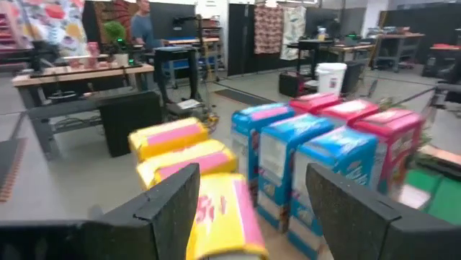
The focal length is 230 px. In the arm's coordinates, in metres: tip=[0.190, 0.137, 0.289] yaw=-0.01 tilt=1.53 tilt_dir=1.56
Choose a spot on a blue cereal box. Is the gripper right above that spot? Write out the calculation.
Blue cereal box: at (290, 132)
Spot straight below the gripper: (251, 226)
Error right in the image: about 0.047 m
Error up in the image: about 0.119 m
Image right, in the arm's axes = (cos(yaw), sin(yaw)) = (cos(-0.01), sin(-0.01)) = (1.000, -0.010)
Image up, in the arm's axes = (-sin(yaw), cos(yaw)) = (0.010, 1.000)
Move = error right * image right + error up * image up = 0.047 * (1.000, -0.010) + 0.119 * (0.010, 1.000) = (0.048, 0.119) m
Goal = tip + move = (0.190, 0.137) + (0.048, 0.119) = (0.238, 0.256) m
Length of the move = sqrt(0.048^2 + 0.119^2) = 0.128 m
Lined up (within 0.02 m)? 0.128 >= 0.02, so no
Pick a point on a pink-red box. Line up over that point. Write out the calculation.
Pink-red box: at (396, 125)
Spot straight below the gripper: (251, 226)
Error right in the image: about 0.164 m
Error up in the image: about 0.137 m
Image right, in the arm's axes = (cos(yaw), sin(yaw)) = (cos(-0.01), sin(-0.01)) = (1.000, -0.010)
Image up, in the arm's axes = (-sin(yaw), cos(yaw)) = (0.010, 1.000)
Move = error right * image right + error up * image up = 0.164 * (1.000, -0.010) + 0.137 * (0.010, 1.000) = (0.165, 0.135) m
Goal = tip + move = (0.190, 0.137) + (0.165, 0.135) = (0.355, 0.272) m
Length of the move = sqrt(0.165^2 + 0.135^2) = 0.213 m
Lined up before the move (within 0.02 m)? 0.213 >= 0.02, so no
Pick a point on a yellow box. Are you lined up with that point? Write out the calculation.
Yellow box: at (209, 154)
Spot straight below the gripper: (251, 226)
Error right in the image: about -0.030 m
Error up in the image: about 0.075 m
Image right, in the arm's axes = (cos(yaw), sin(yaw)) = (cos(-0.01), sin(-0.01)) = (1.000, -0.010)
Image up, in the arm's axes = (-sin(yaw), cos(yaw)) = (0.010, 1.000)
Move = error right * image right + error up * image up = -0.030 * (1.000, -0.010) + 0.075 * (0.010, 1.000) = (-0.029, 0.075) m
Goal = tip + move = (0.190, 0.137) + (-0.029, 0.075) = (0.161, 0.212) m
Length of the move = sqrt((-0.029)^2 + 0.075^2) = 0.080 m
Lined up (within 0.02 m)? 0.080 >= 0.02, so no
